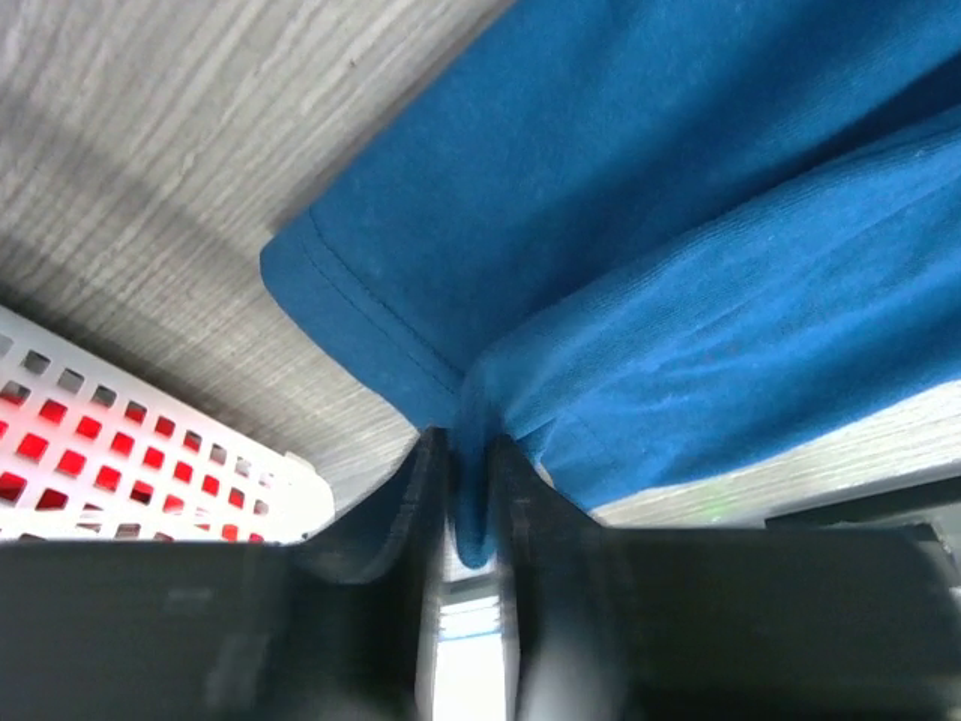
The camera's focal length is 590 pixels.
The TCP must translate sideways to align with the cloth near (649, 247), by 5 cm right.
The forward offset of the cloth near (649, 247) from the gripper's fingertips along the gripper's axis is 4 cm.
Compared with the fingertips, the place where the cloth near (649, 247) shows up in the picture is higher.
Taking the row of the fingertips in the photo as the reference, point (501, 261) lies above it.
